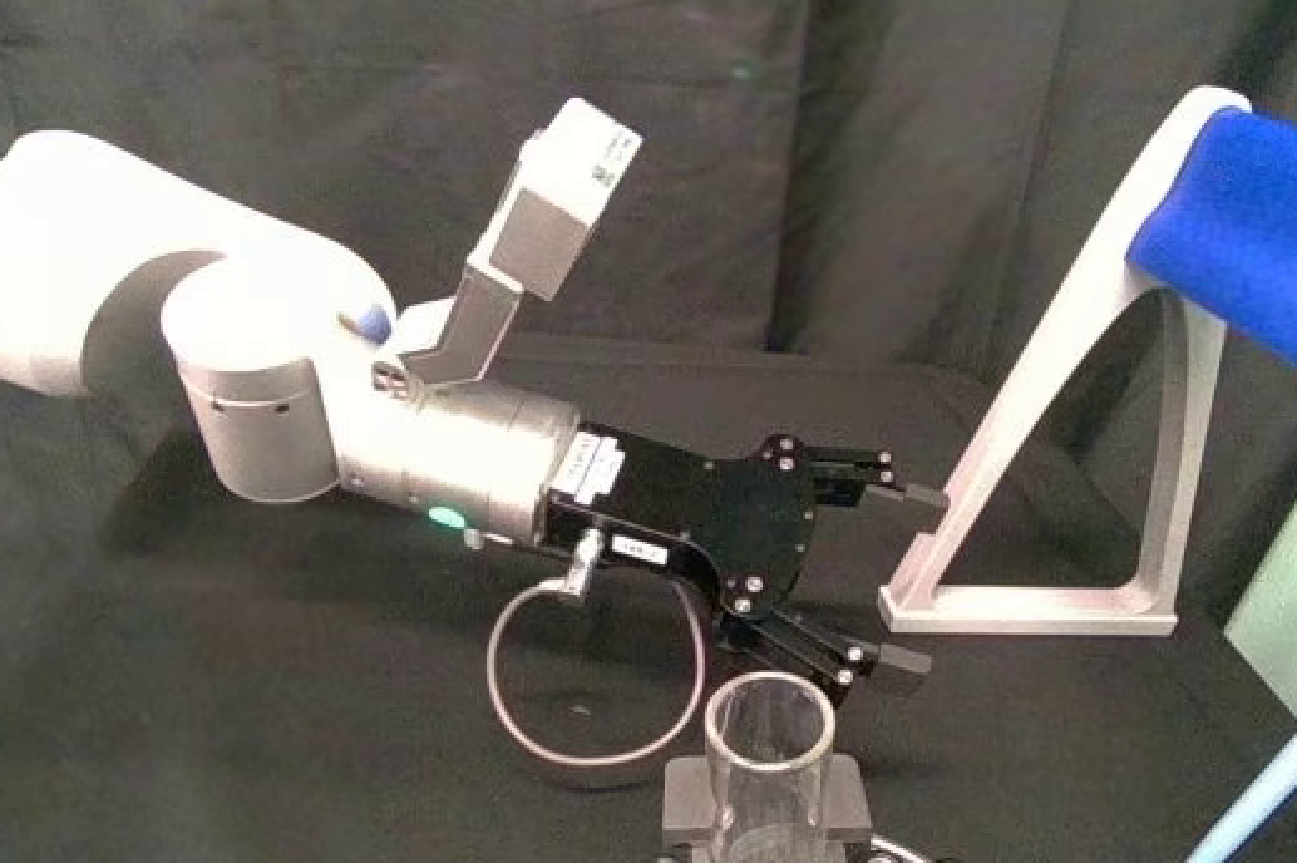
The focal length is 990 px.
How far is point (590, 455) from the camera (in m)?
0.378
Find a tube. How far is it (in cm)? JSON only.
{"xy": [771, 723], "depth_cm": 14.5}
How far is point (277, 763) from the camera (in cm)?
39.2
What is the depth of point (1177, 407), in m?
0.478
